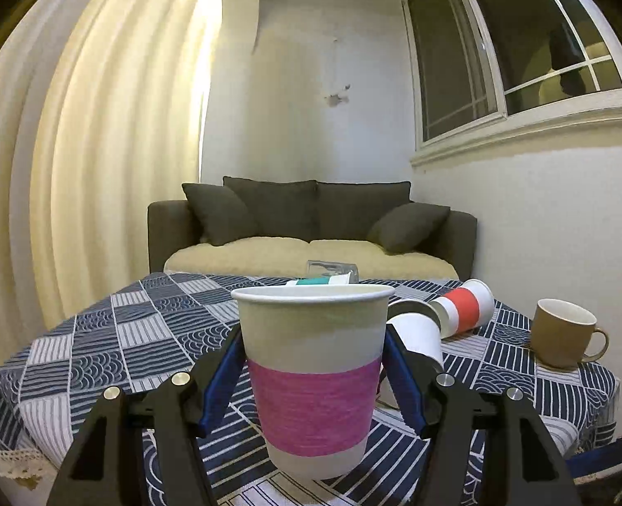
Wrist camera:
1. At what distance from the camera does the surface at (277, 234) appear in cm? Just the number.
133
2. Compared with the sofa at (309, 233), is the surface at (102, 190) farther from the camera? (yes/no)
No.
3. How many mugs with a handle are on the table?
Just one
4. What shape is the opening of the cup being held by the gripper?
Its opening is round.
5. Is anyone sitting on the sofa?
No, the sofa has only cushions on it.
